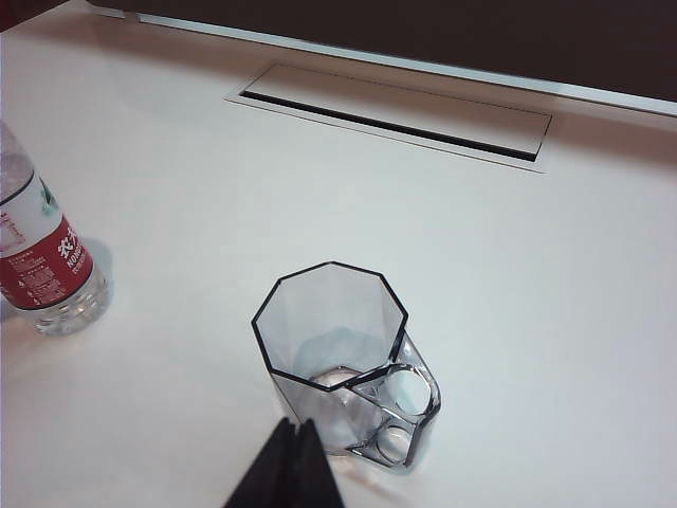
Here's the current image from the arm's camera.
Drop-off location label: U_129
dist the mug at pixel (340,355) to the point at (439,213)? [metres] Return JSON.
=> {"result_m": 0.188}
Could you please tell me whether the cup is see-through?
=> Yes, the cup is see-through.
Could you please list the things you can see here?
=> A clear cup with a handle, a plastic bottle with a red label, and a white table with a rectangular panel set into it.
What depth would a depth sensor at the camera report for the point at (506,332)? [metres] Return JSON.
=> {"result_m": 0.359}
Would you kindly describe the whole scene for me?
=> The view looks down on a white tabletop with a see-through, angular cup near the middle and a partly visible bottle at the left edge. A rectangular panel with a dark slot is set into the table farther back, and a dark surface runs along the top. The dark tips of what is likely the gripper show at the bottom.
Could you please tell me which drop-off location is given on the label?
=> U_129
